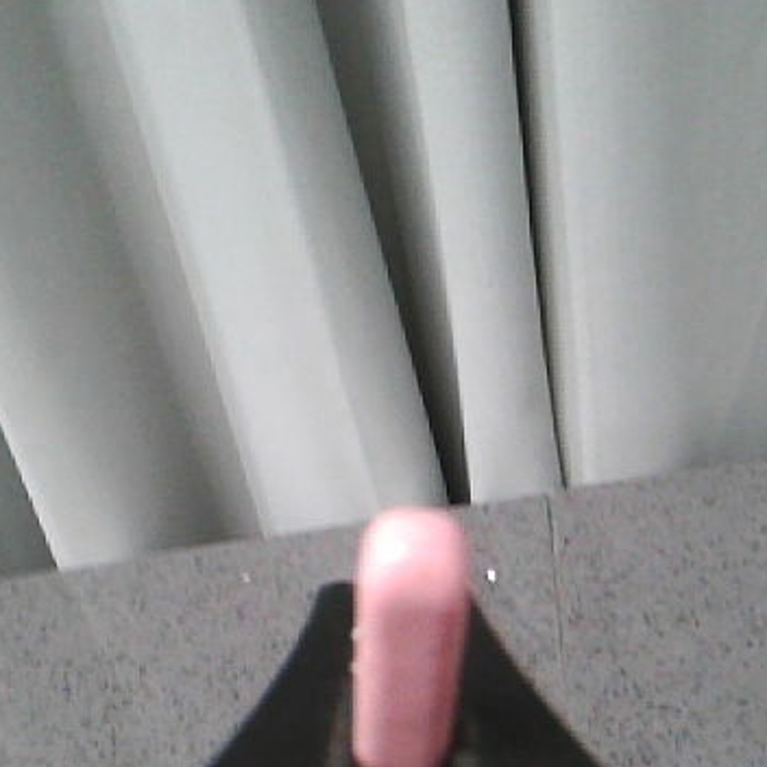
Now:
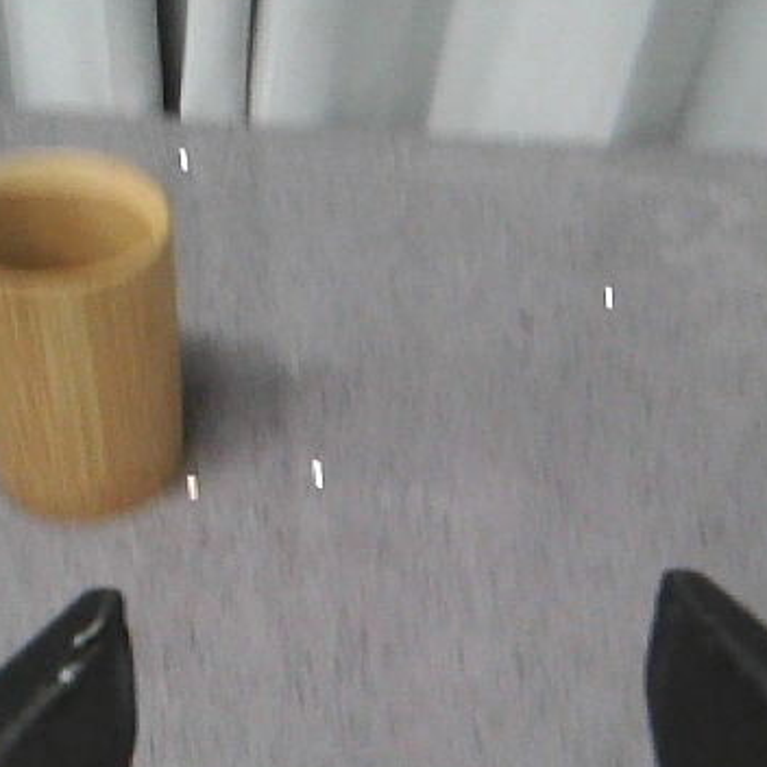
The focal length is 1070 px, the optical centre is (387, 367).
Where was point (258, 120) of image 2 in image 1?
[582, 487]
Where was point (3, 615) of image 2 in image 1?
out of view
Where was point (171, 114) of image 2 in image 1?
[457, 506]
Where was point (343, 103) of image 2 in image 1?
[699, 434]
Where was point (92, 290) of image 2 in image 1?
out of view
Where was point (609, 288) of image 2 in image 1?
out of view
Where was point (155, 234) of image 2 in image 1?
out of view
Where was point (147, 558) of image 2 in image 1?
out of view
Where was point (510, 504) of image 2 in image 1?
out of view
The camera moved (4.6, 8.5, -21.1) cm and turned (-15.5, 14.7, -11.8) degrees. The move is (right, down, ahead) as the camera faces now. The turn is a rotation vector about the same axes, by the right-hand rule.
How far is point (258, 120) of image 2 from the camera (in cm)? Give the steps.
Same point in image 1: (582, 487)
Lens distortion: small
Without the rotation = (582, 487) rotated by (15.5, -14.7, 11.8) degrees = (307, 205)
Shift in y = 205 - 120 = 85 px
Pixels from centre = 205 - 367 = -162 px
Depth = (focal length * move down - pixels from centre * move ahead) / shift = (1070 * 8.5 - (-162) * (-21.1)) / 85 = (9095 - 3418.2) / 85 = 5676.8 / 85 = 66.8 cm
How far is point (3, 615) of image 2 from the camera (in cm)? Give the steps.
Same point in image 1: out of view, so can't triangulate
Estimated depth ~ 39.6 cm
